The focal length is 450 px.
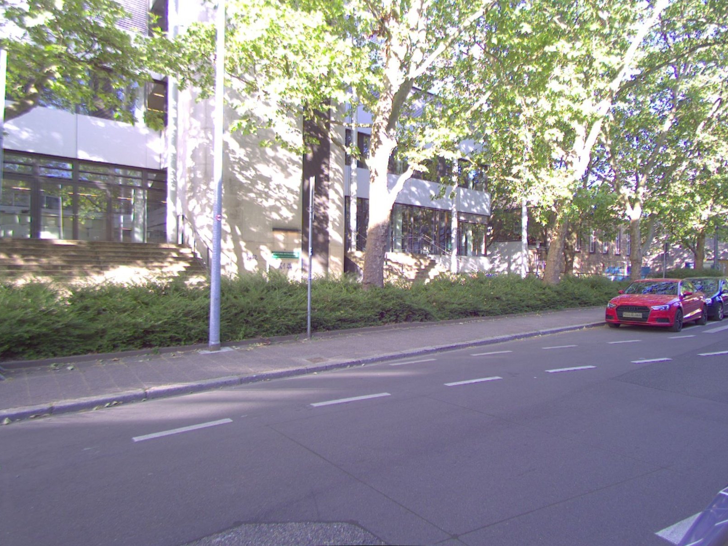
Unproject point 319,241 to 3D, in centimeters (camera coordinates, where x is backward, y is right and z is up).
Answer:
(-1916, -189, 127)

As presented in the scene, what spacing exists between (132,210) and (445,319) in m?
15.4

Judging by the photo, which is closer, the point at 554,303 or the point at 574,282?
the point at 554,303

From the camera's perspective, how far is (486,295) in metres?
14.2

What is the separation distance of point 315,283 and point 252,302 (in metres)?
2.59

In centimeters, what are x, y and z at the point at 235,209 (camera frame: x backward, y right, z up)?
(-1681, -476, 228)

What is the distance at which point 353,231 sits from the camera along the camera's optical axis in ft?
70.3

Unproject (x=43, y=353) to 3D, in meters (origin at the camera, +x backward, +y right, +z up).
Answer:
(-6.76, -4.73, -1.15)

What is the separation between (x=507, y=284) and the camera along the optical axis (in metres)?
15.7

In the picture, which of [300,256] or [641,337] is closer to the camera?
[641,337]

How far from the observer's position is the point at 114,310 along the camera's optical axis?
7847 mm

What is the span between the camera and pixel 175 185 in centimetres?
1638

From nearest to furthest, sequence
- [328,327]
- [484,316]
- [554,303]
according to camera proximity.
[328,327] → [484,316] → [554,303]

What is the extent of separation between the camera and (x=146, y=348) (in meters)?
7.54

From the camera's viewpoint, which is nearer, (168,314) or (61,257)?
(168,314)

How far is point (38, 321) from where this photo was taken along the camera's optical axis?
6816mm

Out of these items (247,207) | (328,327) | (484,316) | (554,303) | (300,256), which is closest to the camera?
(328,327)

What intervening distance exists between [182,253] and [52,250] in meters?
3.70

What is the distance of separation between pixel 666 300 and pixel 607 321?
86.1 inches

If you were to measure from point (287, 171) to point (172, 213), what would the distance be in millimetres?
4594

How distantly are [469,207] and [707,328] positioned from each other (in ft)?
71.4

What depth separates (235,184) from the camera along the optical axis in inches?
661

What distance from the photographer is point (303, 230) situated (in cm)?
1871
